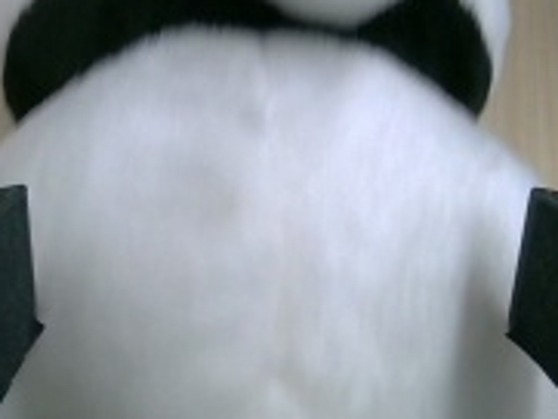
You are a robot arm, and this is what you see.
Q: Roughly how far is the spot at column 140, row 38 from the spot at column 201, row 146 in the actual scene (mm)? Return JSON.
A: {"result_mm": 32}
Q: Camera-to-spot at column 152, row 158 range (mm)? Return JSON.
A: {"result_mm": 125}
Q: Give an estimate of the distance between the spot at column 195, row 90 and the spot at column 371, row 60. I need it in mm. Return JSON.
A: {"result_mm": 36}
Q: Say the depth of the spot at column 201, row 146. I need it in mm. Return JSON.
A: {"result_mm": 125}
